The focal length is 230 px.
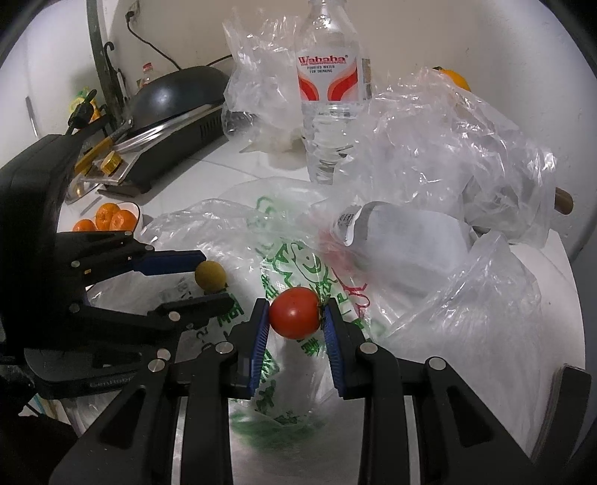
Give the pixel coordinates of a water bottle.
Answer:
(330,101)

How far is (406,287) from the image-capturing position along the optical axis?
0.12 m

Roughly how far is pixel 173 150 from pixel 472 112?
0.43 m

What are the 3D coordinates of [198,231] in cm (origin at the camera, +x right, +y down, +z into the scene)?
(-8.7, -1.1, 19.2)

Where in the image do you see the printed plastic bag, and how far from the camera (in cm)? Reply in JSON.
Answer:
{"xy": [299, 261], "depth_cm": 17.1}

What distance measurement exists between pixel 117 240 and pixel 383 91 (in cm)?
22.1

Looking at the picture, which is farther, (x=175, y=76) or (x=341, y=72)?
(x=175, y=76)

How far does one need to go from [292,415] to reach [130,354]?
0.307 ft

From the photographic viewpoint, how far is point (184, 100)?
14.10 inches

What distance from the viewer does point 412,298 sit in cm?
12.2

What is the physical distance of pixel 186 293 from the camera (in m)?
0.18

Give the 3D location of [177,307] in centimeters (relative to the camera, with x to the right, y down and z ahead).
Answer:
(-6.9, 3.8, 11.8)

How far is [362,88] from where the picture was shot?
149mm

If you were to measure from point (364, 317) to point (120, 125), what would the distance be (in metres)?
1.26

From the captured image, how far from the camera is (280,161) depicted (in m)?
0.33

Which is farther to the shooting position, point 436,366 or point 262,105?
point 262,105

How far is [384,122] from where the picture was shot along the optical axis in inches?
4.76

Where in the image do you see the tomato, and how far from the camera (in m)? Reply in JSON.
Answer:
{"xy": [295, 312], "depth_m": 0.107}

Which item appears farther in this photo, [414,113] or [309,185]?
[309,185]

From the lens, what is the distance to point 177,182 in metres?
0.34
